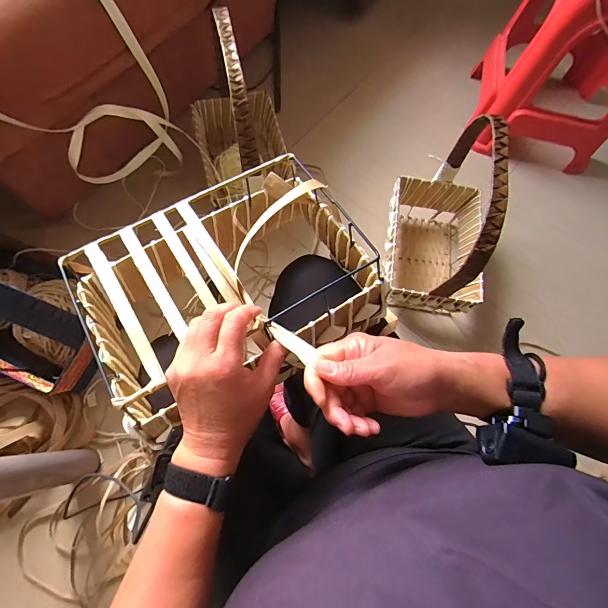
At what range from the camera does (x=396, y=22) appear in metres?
1.348

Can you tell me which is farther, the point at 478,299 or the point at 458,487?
the point at 478,299

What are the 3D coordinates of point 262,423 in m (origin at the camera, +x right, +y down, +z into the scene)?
(-0.055, 0.159, 0.479)

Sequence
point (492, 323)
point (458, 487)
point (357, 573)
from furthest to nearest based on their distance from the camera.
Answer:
point (492, 323) > point (458, 487) > point (357, 573)

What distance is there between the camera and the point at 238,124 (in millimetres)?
733

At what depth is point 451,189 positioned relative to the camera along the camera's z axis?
3.279 ft

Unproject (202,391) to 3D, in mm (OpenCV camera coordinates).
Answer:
(-81, 70, 286)

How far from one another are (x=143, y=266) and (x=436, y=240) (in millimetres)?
945

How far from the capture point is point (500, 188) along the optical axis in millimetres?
660

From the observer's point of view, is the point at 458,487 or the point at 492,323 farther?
the point at 492,323

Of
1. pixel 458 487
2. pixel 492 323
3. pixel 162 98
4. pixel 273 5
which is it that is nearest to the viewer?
pixel 458 487

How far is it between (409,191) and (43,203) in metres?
1.014

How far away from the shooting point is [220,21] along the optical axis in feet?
2.494

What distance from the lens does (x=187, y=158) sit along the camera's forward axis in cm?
103.7

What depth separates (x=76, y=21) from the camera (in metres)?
0.652

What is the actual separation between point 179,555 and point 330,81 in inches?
59.40

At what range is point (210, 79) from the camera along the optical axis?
3.911 feet

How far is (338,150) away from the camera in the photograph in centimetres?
128.8

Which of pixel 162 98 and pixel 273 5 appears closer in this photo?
pixel 162 98

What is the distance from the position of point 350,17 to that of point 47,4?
3.682 feet

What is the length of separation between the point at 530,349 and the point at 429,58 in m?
1.106

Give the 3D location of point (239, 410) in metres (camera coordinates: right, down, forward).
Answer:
(-0.053, 0.088, 0.297)

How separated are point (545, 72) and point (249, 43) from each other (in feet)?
3.011
